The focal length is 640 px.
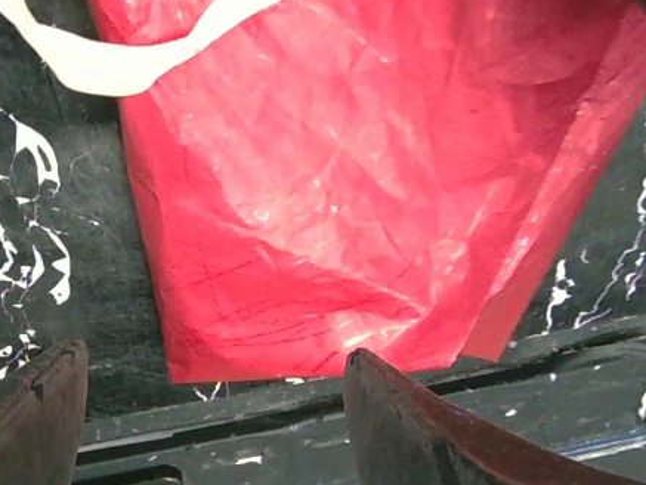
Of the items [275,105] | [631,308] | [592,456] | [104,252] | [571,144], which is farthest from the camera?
[592,456]

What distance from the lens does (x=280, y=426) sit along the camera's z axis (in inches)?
13.13

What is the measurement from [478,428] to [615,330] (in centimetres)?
29.8

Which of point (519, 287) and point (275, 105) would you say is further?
point (519, 287)

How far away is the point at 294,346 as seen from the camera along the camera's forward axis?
0.242 metres

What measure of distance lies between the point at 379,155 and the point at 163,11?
8.4 cm

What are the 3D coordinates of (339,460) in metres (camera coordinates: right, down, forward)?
(0.008, 0.122, 0.355)

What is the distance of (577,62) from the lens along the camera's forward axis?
22.6cm

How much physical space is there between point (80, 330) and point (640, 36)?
23.7cm

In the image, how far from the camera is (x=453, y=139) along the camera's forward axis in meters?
0.226

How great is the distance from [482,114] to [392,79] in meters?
0.033

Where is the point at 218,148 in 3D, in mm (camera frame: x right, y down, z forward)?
(-34, -30, 207)

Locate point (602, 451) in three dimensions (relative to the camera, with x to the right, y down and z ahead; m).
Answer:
(0.168, 0.128, 0.410)

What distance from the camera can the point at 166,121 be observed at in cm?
19.8

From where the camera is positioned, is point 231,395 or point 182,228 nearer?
point 182,228

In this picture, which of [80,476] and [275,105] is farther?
[80,476]

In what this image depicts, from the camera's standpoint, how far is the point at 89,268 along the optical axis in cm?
25.4

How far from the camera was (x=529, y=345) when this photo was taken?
0.352m

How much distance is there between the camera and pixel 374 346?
9.54 inches

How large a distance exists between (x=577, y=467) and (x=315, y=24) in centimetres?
15.7

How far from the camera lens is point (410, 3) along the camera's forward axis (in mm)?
210

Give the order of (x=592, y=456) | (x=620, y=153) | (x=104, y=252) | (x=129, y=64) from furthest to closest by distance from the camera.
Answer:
(x=592, y=456), (x=620, y=153), (x=104, y=252), (x=129, y=64)

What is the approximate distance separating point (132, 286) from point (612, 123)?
191mm
